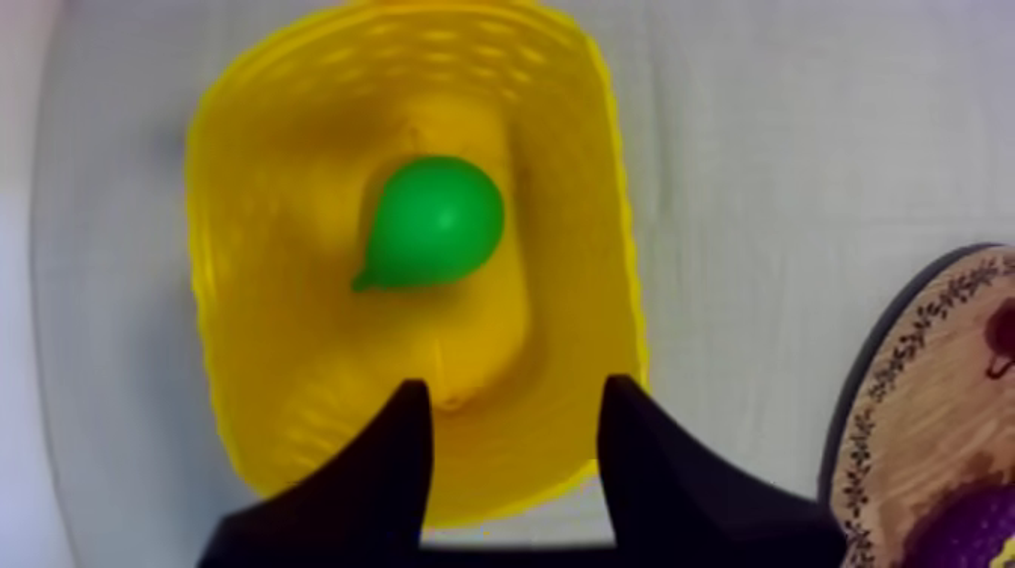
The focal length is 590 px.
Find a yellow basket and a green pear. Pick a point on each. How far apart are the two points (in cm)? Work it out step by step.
Yellow basket: pixel (227, 378), depth ≈ 24.2 cm
Green pear: pixel (429, 224), depth ≈ 28.0 cm
Gap in the image plane ≈ 11.5 cm
Depth gap = 28.0 - 24.2 = 3.8 cm
Distance = √(gap in the image plane² + depth gap²) = √(11.5² + 3.8²) = 12.1 cm
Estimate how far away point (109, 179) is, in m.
0.344
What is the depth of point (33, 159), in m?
0.343
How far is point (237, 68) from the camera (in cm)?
22.5
